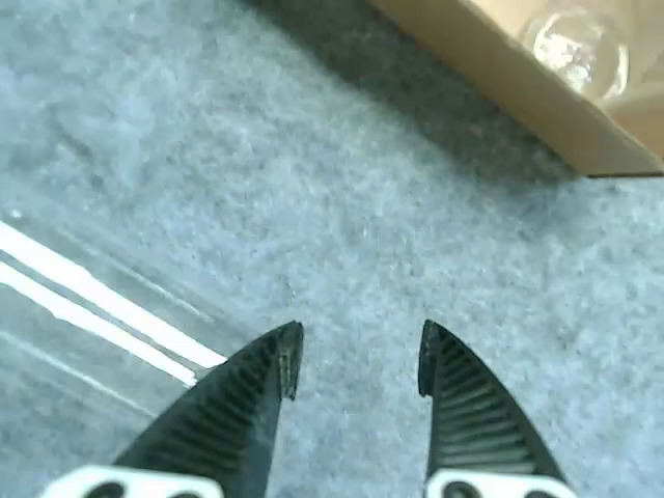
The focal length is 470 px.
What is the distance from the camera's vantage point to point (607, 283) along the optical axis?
0.164 metres

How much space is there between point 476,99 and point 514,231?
0.148 ft

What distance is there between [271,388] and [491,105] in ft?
0.363

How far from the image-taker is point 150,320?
0.476 feet

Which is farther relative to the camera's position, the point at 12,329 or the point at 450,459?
the point at 12,329

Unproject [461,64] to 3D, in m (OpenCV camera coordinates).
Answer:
(0.035, -0.056, 0.141)

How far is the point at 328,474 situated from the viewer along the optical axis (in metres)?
0.159

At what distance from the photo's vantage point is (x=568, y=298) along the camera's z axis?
0.534ft

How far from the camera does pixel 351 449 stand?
15.9 centimetres

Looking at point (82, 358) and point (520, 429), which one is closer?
point (520, 429)

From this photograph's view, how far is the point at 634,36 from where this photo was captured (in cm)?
15.2

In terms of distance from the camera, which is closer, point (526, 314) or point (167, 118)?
point (167, 118)

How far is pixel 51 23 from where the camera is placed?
0.132 m

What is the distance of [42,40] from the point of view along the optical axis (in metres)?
0.132

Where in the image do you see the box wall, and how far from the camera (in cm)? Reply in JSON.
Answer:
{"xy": [499, 72], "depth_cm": 12.9}

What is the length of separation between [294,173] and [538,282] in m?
0.091

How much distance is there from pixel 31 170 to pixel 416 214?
4.55 inches

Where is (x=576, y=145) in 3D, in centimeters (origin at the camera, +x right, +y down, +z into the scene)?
(6.9, -3.1, 13.9)
